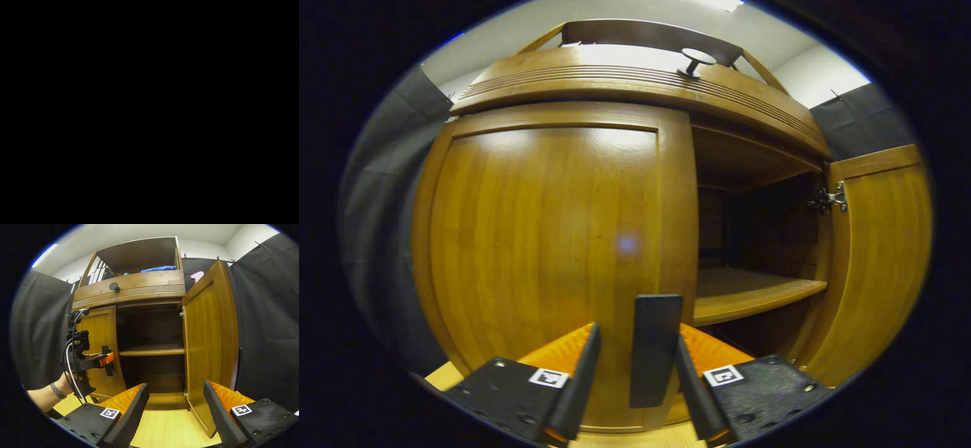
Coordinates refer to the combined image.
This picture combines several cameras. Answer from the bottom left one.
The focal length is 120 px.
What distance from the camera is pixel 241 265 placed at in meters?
0.331

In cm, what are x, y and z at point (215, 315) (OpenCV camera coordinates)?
(5.7, -2.2, 8.5)

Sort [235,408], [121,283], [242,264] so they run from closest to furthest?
[235,408], [121,283], [242,264]

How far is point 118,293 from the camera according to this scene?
0.664 ft

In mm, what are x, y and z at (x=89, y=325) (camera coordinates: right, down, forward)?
(-134, -25, 221)

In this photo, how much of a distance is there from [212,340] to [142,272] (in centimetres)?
19.8

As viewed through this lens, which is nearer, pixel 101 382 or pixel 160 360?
pixel 101 382

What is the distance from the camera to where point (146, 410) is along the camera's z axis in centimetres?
22.7

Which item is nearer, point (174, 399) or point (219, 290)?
point (219, 290)

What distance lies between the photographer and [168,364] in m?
0.369

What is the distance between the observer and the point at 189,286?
43.7 centimetres

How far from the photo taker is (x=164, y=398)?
23.7cm

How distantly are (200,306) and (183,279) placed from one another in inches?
4.34

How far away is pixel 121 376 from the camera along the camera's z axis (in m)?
0.213

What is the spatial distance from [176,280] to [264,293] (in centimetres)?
45.5

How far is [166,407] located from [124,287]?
0.326 meters

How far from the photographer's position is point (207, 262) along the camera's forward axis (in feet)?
1.381
